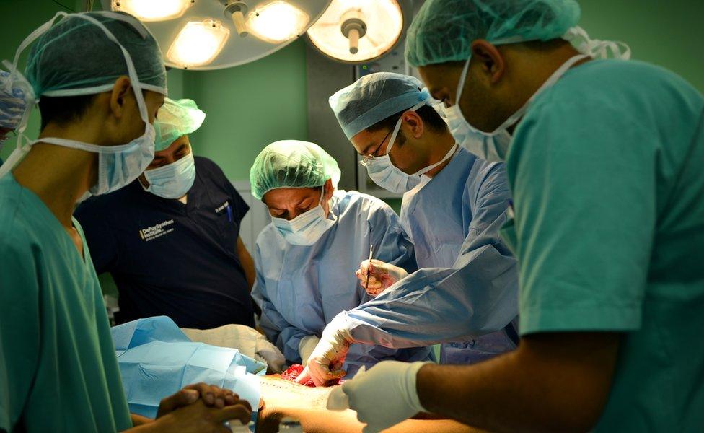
**Question:** Find the distance between the green surgical cap seen at <92, 55> and the camera. (in meters) Roughly is fine. Format: JSON
**Answer:** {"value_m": 1.3}

**Question:** Give me the depth of the spot at pixel <480, 117>. (in meters) Roughly is fine. Format: JSON
**Answer:** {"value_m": 1.2}

**Question:** between the latex glove seen at <329, 353> and the spot at pixel <75, 28> which is further from camera
Format: JSON
**Answer:** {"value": "latex glove seen at <329, 353>"}

**Question:** Determine whether the blue face mask seen at <305, 225> is located at a distance greater than 4 m from the camera. Format: JSON
**Answer:** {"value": false}

